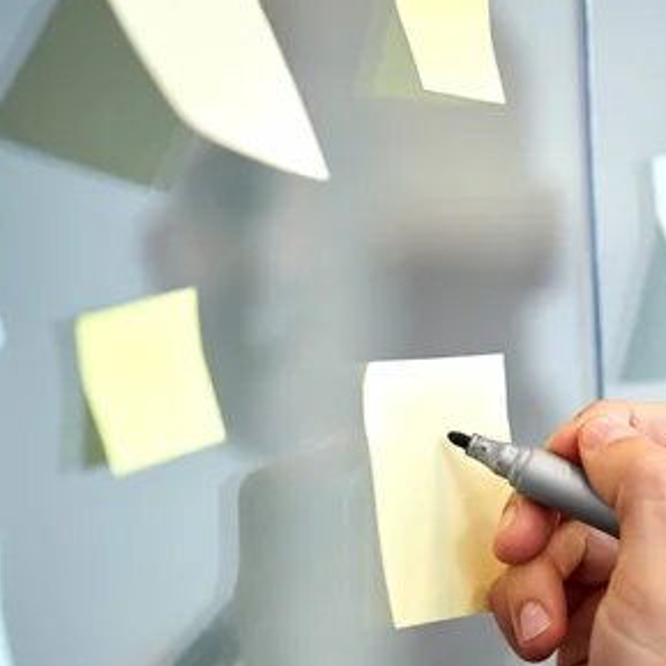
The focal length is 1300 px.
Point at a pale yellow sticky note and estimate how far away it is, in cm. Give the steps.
Pixel: (434, 482)
Opposite edges: (434, 360), (436, 621)
Span in pixels = sqrt((436 - 434)**2 + (621 - 360)**2) = 261 px
Actual span ~ 7.4 cm
Distance = focal length * actual span / span in pixels = 1300 * 7.4 / 261 = 36.9 cm
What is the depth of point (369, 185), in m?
0.383
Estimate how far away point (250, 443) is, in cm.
37.5
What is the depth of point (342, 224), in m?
0.381
